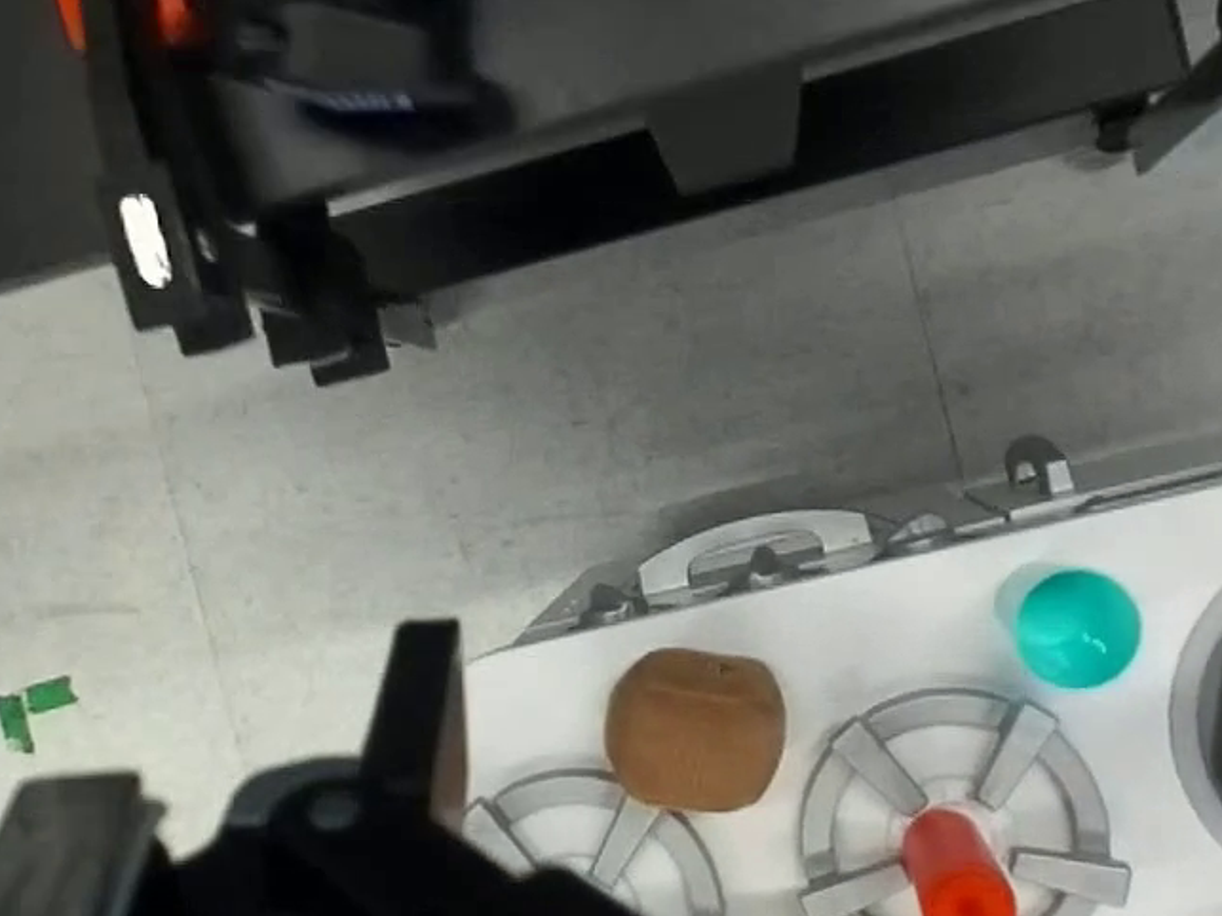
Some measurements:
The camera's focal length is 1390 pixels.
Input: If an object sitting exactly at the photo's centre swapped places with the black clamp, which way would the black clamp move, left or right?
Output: Right.
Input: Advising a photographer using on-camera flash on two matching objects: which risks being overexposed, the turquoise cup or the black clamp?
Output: The black clamp.
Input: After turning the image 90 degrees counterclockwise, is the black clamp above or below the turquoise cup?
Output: Below.
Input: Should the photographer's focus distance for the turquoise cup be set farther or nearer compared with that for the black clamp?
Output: Farther.
